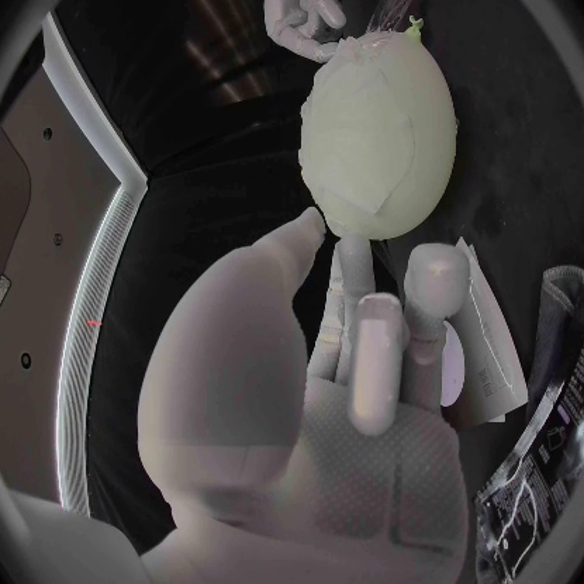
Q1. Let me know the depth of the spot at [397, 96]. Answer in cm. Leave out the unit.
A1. 9.3

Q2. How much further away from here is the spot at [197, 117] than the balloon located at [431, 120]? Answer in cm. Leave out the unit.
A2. 105.8

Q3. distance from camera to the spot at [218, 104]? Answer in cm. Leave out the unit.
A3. 111.0

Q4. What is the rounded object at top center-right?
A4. A pale green balloon

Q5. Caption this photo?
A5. A robotic hand reaches toward a pale green balloon on a dark surface.

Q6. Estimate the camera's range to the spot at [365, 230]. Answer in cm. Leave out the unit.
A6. 16.4

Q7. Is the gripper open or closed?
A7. The robotic hand is open, though some of its fingers look bent.

